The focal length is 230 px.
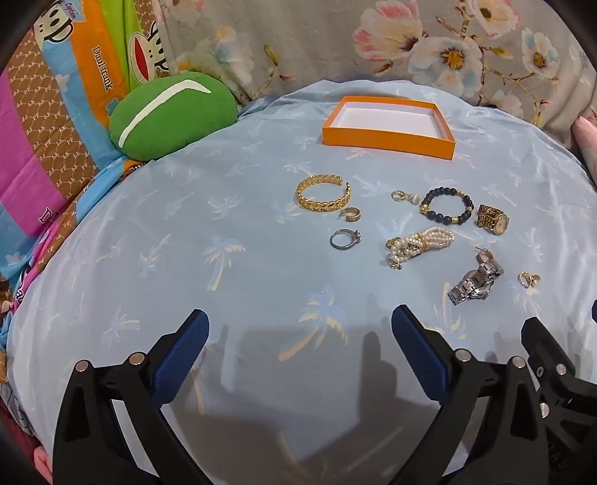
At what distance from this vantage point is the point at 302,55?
1.456 ft

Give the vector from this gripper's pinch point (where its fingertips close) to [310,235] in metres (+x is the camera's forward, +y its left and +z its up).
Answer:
(0.064, -0.011, 0.040)

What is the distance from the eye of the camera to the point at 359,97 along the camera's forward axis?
423mm

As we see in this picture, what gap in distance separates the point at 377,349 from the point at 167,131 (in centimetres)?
57.5

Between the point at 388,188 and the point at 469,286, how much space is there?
5.52 inches

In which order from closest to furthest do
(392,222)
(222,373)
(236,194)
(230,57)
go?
(222,373), (392,222), (236,194), (230,57)

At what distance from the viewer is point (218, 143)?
0.410m

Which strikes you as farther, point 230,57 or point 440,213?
point 230,57

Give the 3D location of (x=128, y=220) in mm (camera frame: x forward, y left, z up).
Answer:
(268, 249, 32)

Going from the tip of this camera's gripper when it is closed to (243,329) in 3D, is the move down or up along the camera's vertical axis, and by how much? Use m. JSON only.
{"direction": "down", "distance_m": 0.022}

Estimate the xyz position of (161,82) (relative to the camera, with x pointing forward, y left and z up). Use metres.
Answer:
(0.432, 0.377, 0.439)

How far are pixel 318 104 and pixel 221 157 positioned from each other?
0.281 m

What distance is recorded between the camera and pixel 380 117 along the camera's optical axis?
0.403 meters

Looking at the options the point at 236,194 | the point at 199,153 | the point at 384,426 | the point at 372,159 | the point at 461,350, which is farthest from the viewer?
the point at 199,153

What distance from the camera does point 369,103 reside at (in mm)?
423

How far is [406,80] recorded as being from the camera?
1.437 ft

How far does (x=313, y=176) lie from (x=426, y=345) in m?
0.217

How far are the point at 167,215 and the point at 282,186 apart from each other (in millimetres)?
150

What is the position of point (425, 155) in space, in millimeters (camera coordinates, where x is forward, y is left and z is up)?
(283, -186, 128)

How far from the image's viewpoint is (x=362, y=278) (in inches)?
6.16

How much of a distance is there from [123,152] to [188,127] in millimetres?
181

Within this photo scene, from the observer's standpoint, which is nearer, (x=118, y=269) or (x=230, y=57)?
(x=118, y=269)

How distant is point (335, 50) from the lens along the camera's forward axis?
42.0cm

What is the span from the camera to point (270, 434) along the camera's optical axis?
9.0 cm

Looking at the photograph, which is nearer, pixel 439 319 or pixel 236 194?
pixel 439 319

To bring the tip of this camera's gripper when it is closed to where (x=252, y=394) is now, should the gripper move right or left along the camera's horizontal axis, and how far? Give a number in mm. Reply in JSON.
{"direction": "left", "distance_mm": 26}

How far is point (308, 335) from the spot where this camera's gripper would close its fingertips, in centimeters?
2.3
